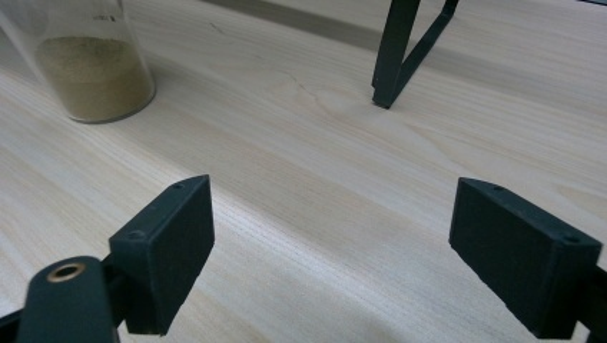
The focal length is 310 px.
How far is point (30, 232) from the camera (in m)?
0.084
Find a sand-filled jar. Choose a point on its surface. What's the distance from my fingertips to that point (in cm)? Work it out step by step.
Where the fingertips would meet: pixel (327, 189), depth ≈ 11.2 cm
Sand-filled jar: pixel (70, 35), depth ≈ 9.4 cm
Forward = object depth - fingertip depth = 9.4 - 11.2 = -1.8 cm
Right of the fingertips ≈ -7.9 cm
Down from the fingertips ≈ -4.8 cm
Distance = sqrt(forward^2 + right^2 + down^2) = sqrt((-1.8)^2 + (-7.9)^2 + (-4.8)^2) = 9.4 cm
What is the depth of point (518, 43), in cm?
17.4
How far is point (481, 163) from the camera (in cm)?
10.7
